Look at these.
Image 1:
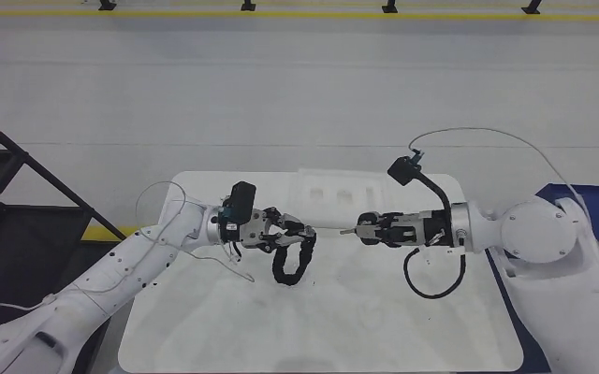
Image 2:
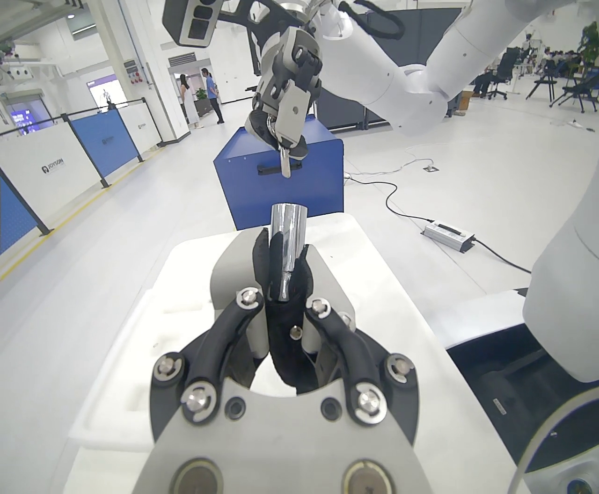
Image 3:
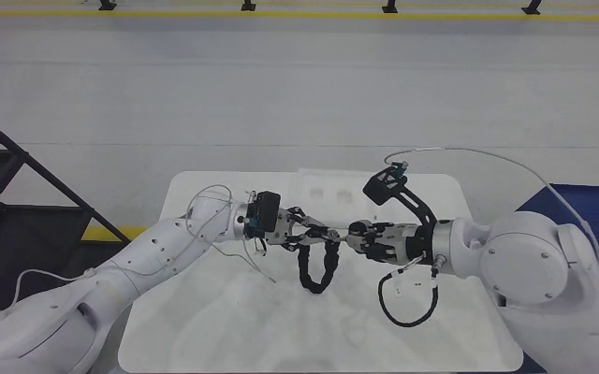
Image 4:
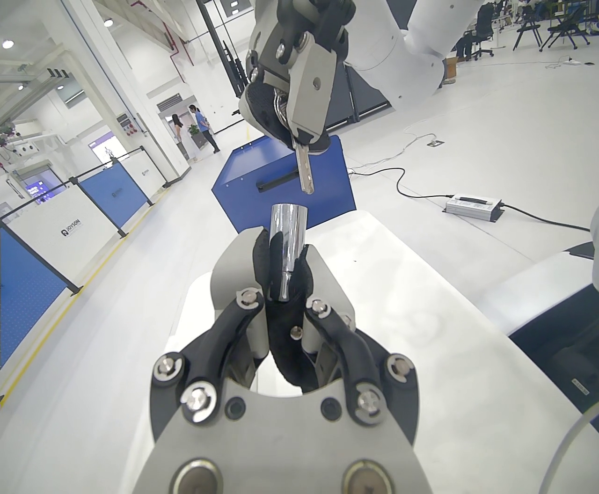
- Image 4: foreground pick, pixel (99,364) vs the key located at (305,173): The key located at (305,173).
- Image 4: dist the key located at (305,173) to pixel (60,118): 7.34 metres.
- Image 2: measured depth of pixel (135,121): 4.60 metres.
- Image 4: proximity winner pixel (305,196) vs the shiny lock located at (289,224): The shiny lock located at (289,224).
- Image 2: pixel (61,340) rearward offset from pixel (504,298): 0.55 metres.
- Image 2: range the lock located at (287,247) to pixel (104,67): 7.00 metres.
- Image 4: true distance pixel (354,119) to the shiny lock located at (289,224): 4.41 metres.
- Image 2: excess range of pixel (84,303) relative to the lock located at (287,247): 1.36 metres.
